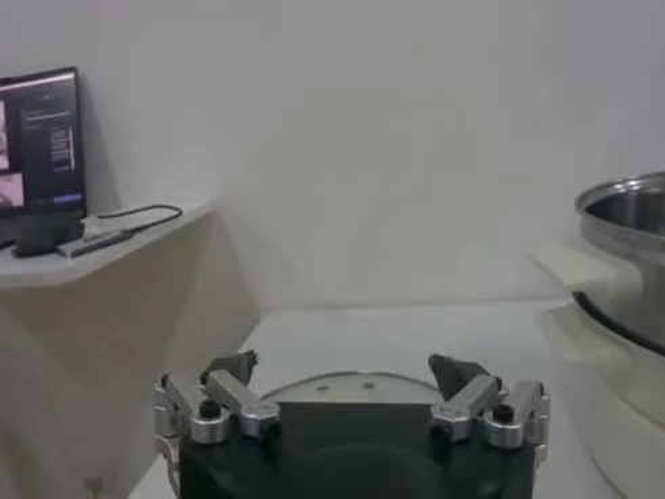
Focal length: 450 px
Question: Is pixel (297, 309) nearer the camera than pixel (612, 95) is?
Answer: no

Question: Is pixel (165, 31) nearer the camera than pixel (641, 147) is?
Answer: no

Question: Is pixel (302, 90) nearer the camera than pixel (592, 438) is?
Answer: no

